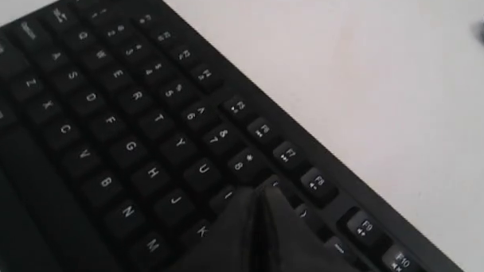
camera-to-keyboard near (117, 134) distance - 7.7in
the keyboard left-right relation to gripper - left
